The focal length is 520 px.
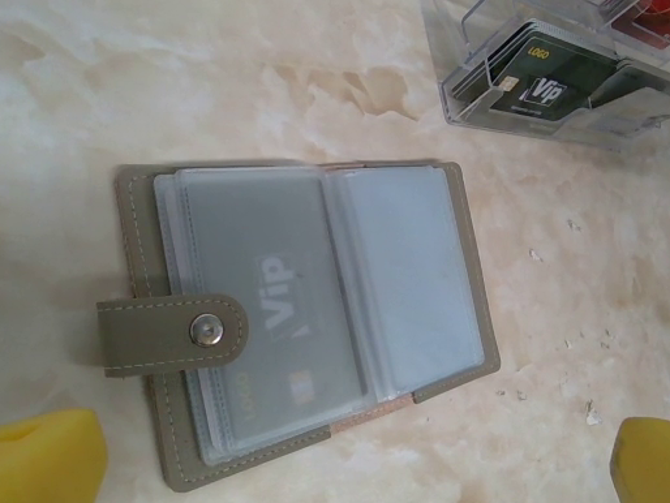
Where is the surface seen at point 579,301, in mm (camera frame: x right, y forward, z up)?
(148, 303, -30)

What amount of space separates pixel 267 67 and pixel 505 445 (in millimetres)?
203

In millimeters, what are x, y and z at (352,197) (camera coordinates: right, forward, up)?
(7, 210, 22)

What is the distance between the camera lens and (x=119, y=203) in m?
0.167

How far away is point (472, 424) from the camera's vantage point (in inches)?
9.12

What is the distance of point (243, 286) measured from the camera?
0.575 ft

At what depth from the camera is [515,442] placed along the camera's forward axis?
24.5cm

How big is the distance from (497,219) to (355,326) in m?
0.123

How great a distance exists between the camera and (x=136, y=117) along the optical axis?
0.177m

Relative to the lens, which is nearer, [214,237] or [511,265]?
[214,237]

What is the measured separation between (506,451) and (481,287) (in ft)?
0.260

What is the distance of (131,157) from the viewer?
174 millimetres

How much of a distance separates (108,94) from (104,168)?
0.027 meters

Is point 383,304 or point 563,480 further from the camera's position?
point 563,480

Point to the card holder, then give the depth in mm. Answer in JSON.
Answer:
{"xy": [396, 279], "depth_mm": 213}

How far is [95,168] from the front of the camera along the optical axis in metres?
0.166

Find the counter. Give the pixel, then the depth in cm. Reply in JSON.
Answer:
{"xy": [144, 52], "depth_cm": 18.4}

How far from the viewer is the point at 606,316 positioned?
1.039 feet

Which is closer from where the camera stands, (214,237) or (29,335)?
(29,335)
